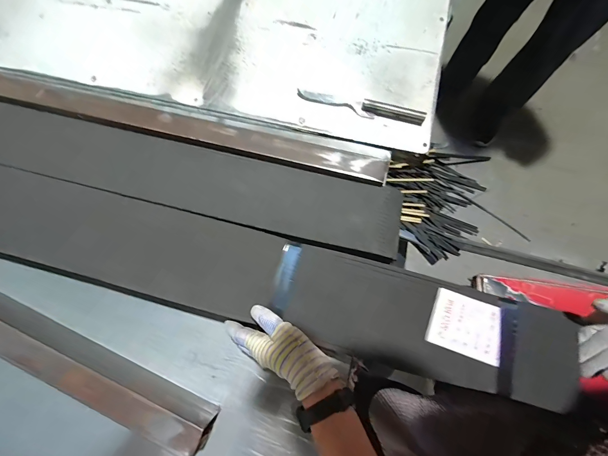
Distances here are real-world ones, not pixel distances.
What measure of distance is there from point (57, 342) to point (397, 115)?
66.8 centimetres

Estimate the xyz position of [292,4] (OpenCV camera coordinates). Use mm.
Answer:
(-24, -481, 634)

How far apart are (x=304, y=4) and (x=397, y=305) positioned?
64.5 centimetres

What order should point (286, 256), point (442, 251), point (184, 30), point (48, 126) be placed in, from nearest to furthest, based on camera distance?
1. point (286, 256)
2. point (48, 126)
3. point (184, 30)
4. point (442, 251)

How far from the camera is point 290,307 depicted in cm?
40.3

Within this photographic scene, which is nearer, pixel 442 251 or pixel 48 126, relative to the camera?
pixel 48 126

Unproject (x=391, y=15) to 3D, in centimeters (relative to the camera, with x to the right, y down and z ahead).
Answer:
(18.4, -44.9, 62.1)

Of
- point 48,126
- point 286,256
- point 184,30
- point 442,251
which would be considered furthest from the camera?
point 442,251

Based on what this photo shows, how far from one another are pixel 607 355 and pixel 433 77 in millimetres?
525

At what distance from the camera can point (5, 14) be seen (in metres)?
0.63

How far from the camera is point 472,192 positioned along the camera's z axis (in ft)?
4.72

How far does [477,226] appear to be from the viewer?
1.39 metres

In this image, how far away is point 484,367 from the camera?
1.286ft

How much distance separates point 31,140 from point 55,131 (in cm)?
3.9

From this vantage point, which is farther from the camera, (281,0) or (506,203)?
(506,203)

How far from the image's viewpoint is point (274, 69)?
1.912 ft

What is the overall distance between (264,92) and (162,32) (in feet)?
0.89

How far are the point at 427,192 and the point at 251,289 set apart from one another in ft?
3.85

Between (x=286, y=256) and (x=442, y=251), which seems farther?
(x=442, y=251)

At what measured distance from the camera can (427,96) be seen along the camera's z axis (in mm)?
575

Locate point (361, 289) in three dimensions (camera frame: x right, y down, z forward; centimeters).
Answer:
(8.1, 8.7, 41.7)

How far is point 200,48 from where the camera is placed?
2.005 feet

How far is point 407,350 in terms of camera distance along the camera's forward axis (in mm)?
395
